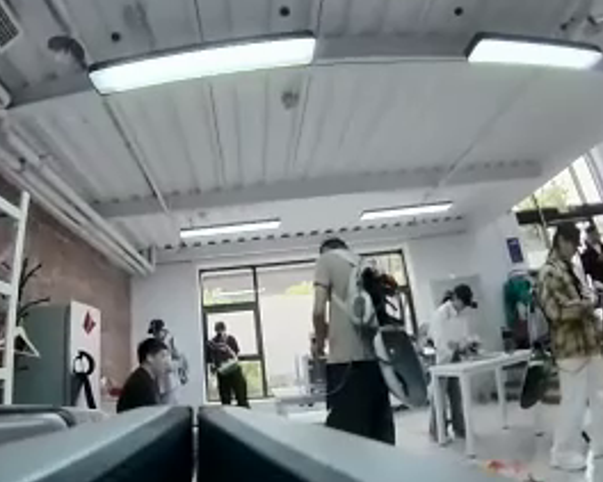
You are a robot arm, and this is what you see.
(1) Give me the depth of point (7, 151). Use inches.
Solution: 70.7 inches
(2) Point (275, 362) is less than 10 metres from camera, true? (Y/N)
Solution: Y
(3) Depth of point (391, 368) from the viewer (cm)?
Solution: 178.2 centimetres
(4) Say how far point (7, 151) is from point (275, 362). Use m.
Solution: 4.387 metres
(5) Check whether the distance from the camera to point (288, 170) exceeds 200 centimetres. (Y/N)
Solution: Y
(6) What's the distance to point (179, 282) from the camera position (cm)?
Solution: 492.7 centimetres
